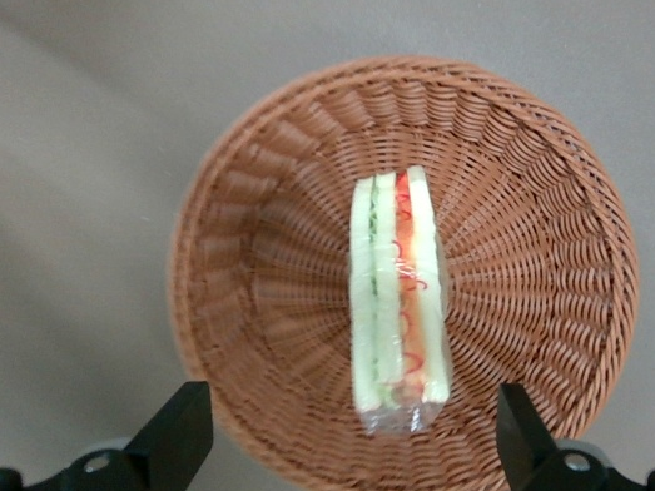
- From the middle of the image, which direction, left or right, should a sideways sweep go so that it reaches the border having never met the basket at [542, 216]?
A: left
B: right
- A
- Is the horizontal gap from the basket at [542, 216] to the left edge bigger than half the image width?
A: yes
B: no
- A
